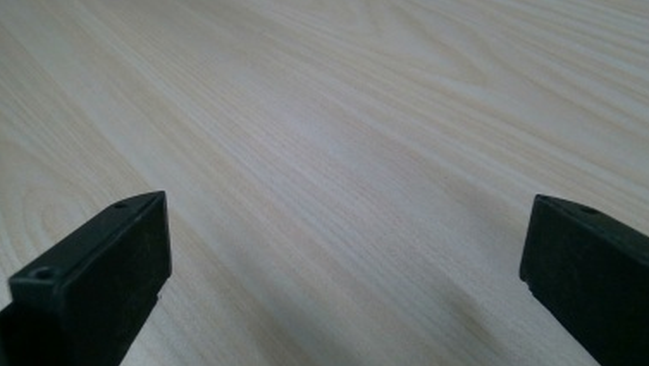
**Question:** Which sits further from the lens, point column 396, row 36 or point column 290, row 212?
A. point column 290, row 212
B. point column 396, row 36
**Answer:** B.

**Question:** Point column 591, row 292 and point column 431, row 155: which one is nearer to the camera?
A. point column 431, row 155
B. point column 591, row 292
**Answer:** B.

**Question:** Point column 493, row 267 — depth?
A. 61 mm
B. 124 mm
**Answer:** B.

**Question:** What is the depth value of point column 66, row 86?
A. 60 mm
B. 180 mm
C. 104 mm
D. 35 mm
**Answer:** B.

